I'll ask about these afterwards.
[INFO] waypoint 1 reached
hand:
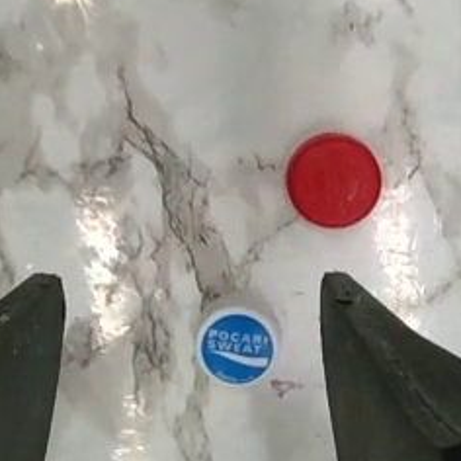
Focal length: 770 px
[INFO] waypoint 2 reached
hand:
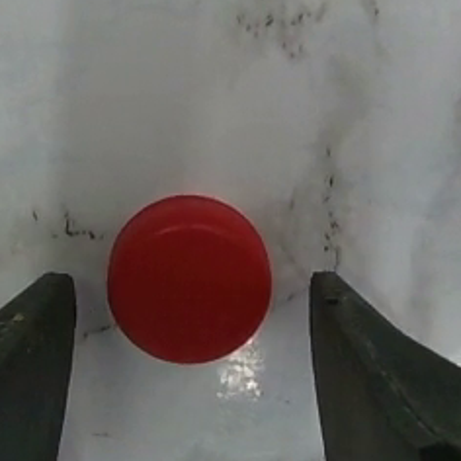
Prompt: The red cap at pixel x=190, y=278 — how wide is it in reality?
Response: 3.1 centimeters.

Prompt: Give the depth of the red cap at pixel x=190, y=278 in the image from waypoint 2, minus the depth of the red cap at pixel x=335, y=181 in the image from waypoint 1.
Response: -11.2 centimeters.

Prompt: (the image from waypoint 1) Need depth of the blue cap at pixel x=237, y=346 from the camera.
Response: 26.1 centimeters.

